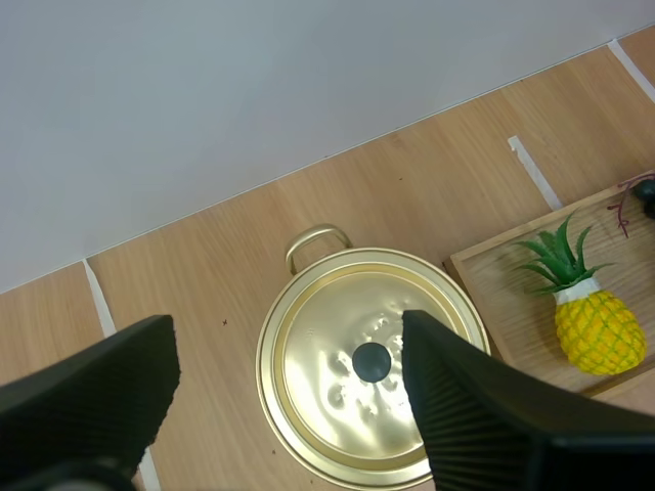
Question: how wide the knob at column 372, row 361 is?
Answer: 28 millimeters

